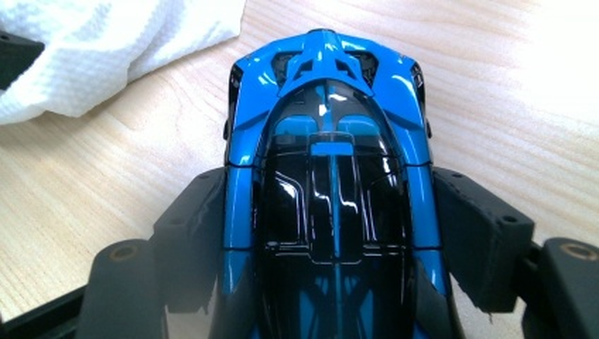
Operator: Between the wipe seen at (106, 43) and point (399, 147), which is at greater depth? Format: JSON
Robot: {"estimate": "wipe seen at (106, 43)"}
Operator: Give the depth of point (34, 119) relative to the camera. Answer in cm. Round it. Format: JSON
Robot: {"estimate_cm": 15}
Operator: Q: distance between the wipe seen at (106, 43) and point (105, 222)? Answer in cm. Round it. Format: JSON
Robot: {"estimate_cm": 8}
Operator: Which is further off, point (143, 123) or point (421, 175)? Format: JSON
Robot: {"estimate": "point (143, 123)"}
Operator: Camera-to-point (51, 61) range? Answer in cm. Round it. Format: JSON
Robot: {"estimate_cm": 12}
Operator: Find the real distance, not the image one, between point (143, 123) and point (399, 147). Answer in cm. Round it. Format: JSON
Robot: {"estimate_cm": 12}
Operator: i need the depth for point (105, 222)
Answer in cm. Round it. Format: JSON
Robot: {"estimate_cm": 12}
Operator: How much distance separates the camera from point (462, 116)? Answer in cm. Round it. Format: JSON
Robot: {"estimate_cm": 13}
